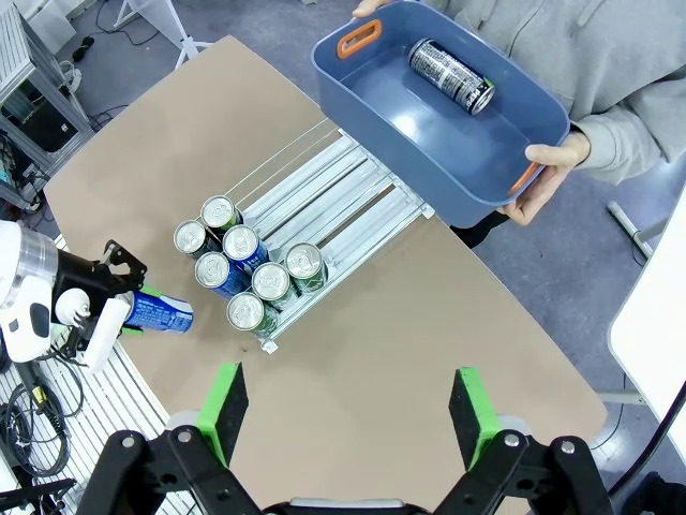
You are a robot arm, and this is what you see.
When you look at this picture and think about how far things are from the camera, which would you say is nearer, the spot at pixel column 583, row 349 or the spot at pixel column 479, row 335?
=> the spot at pixel column 479, row 335
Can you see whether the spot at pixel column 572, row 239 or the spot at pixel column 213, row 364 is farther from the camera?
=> the spot at pixel column 572, row 239
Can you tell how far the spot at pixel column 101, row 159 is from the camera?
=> 72.4 cm
